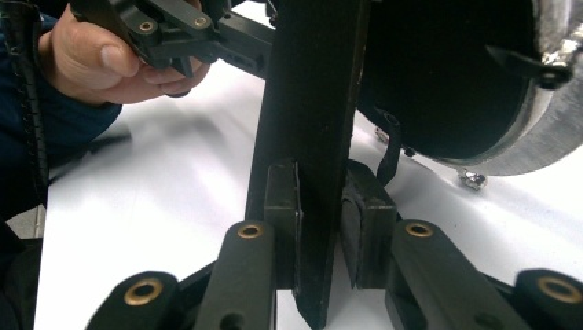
Prompt: Which of the point at 156,187 and the point at 319,275 is at the front, depth-wise?
A) the point at 156,187
B) the point at 319,275
Response: B) the point at 319,275

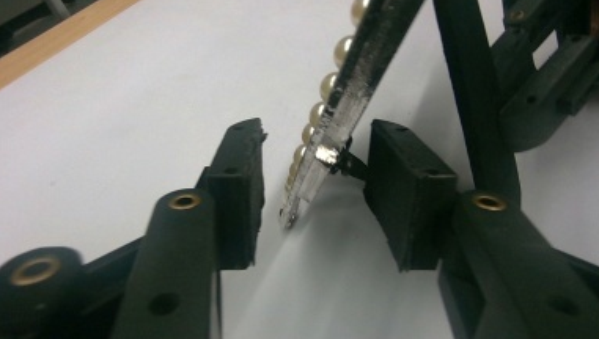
Prompt: Which of the point at 68,104 and the point at 334,250 is at the front, depth-wise?
A) the point at 334,250
B) the point at 68,104
Response: A) the point at 334,250

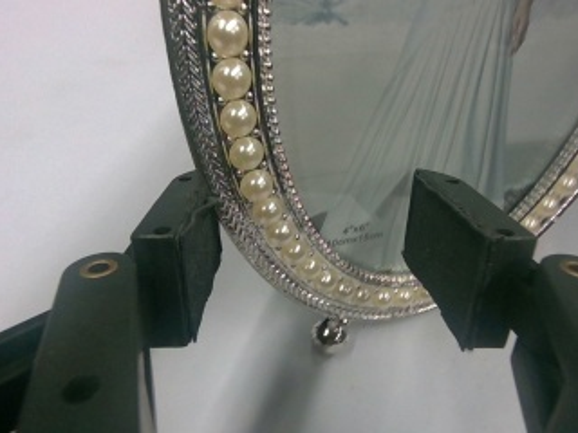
Prompt: Which of the point at 326,192 and the point at 503,78 is at the front, depth-wise?
A) the point at 326,192
B) the point at 503,78
Response: A) the point at 326,192

